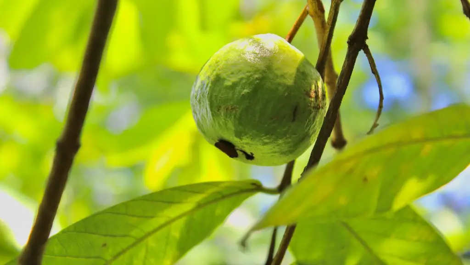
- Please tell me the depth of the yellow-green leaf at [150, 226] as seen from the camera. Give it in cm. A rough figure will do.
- 27 cm
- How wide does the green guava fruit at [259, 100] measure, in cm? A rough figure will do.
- 5 cm
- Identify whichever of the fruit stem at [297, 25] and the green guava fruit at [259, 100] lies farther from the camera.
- The fruit stem
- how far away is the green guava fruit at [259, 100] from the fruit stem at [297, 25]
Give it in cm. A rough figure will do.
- 6 cm
